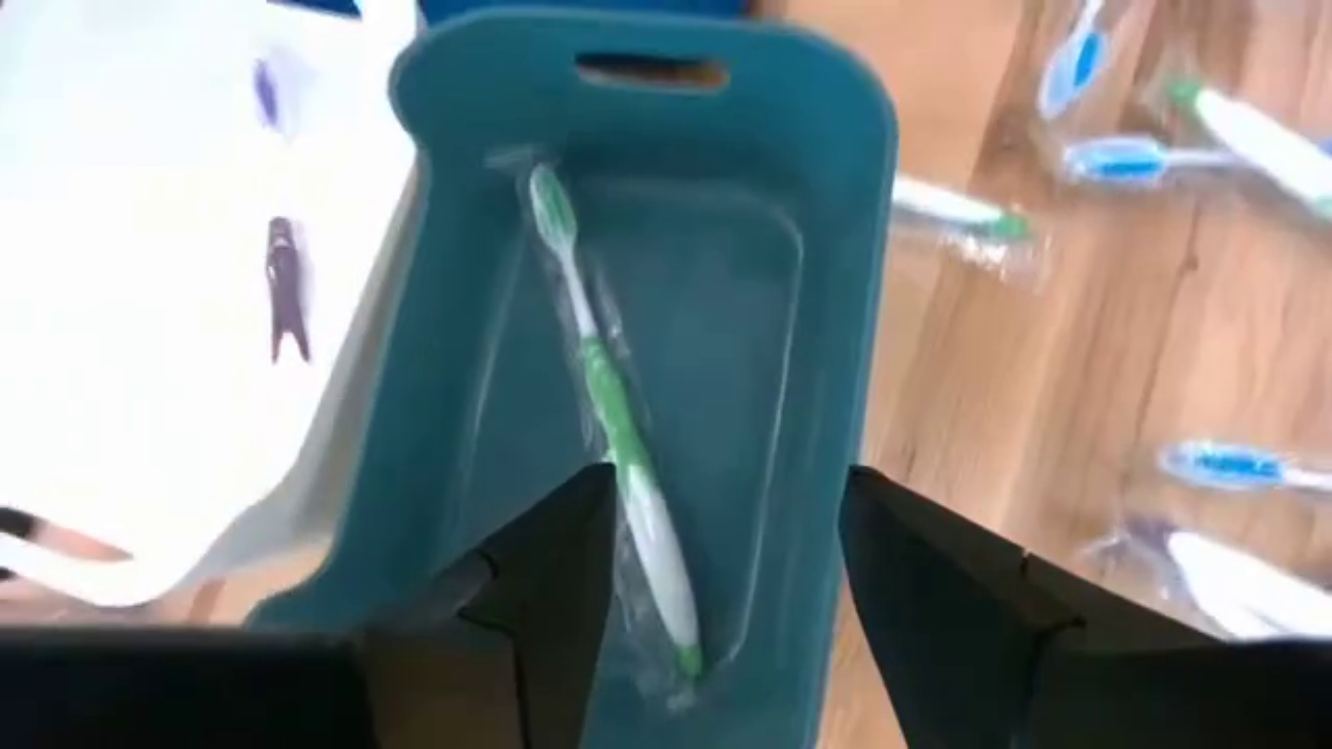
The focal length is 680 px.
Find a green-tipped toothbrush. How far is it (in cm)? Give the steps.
Position in the image: (552, 209)
Edge pixels: (536, 167), (698, 675)
Size in the image = √((698 − 536)² + (675 − 167)²) = 533 px
Actual size ≈ 18.5 cm
Distance = focal length × actual size ÷ size in the image = 680 × 18.5 ÷ 533 = 23.6 cm
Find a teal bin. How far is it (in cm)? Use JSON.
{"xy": [729, 165], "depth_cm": 23.6}
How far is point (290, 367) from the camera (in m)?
0.261
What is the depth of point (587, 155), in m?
0.242
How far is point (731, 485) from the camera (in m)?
0.234
